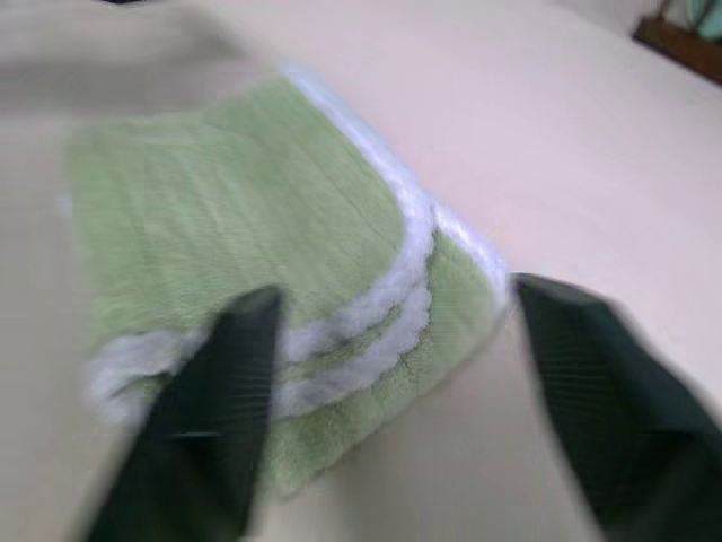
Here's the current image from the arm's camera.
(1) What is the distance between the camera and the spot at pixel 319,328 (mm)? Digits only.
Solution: 140
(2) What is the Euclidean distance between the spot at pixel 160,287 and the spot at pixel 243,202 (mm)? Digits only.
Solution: 58
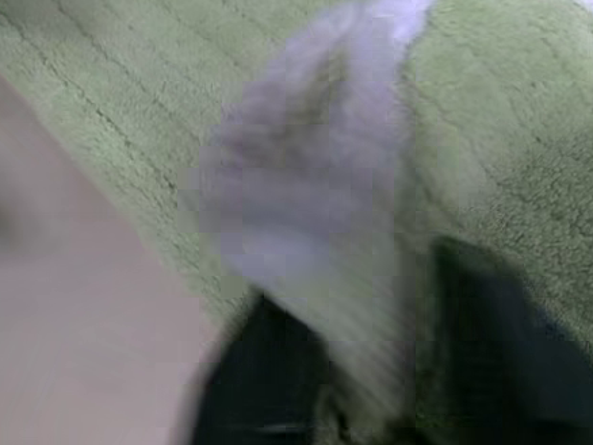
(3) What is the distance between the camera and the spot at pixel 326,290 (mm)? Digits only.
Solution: 78
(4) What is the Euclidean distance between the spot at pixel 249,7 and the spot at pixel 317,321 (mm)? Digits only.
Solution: 93
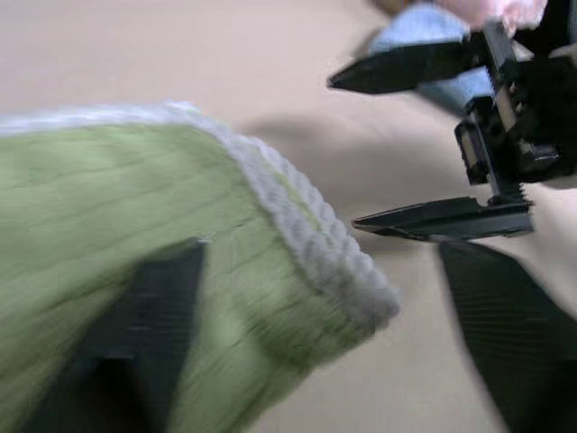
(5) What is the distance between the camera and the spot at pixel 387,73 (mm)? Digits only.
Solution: 179
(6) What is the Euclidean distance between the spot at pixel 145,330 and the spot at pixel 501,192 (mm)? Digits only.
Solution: 150
